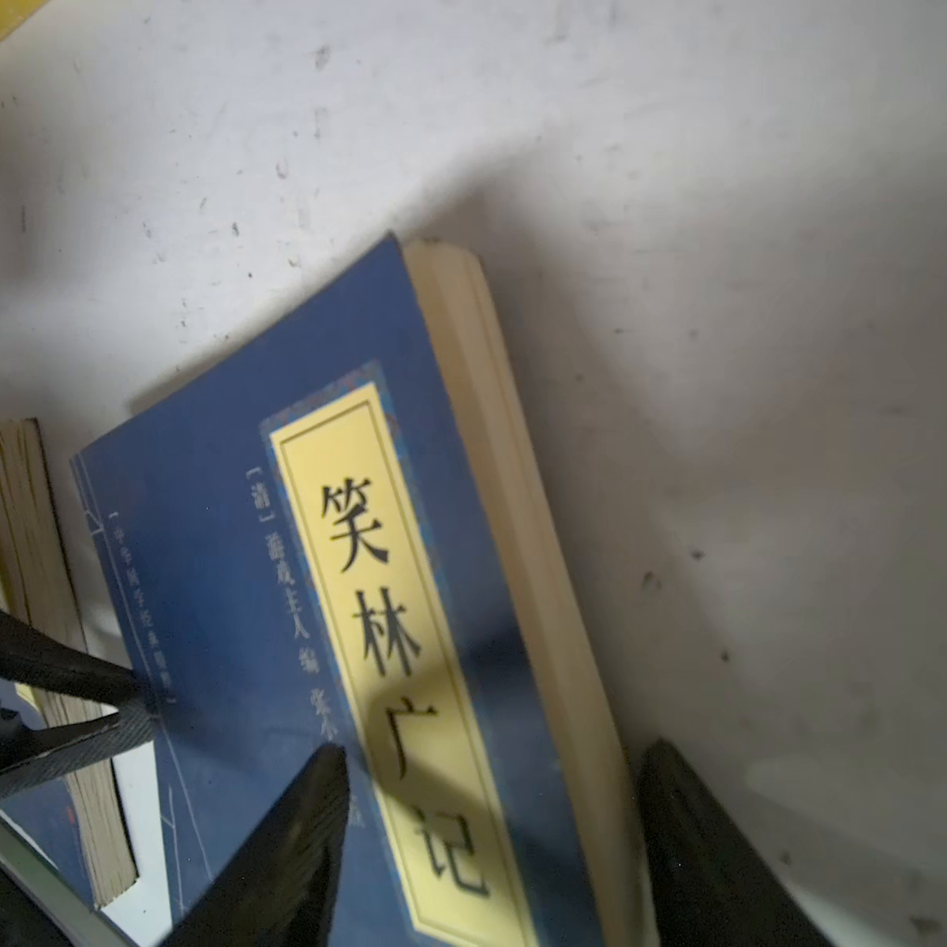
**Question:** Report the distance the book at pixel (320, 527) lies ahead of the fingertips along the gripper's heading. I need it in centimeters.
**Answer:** About 1.7 centimeters.

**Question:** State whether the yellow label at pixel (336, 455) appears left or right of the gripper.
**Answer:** Left, I think.

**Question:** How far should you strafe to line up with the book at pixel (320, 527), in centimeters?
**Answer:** Something like 2.9 centimeters left.

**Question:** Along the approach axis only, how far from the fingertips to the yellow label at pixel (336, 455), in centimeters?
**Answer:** Around 1.7 centimeters forward.

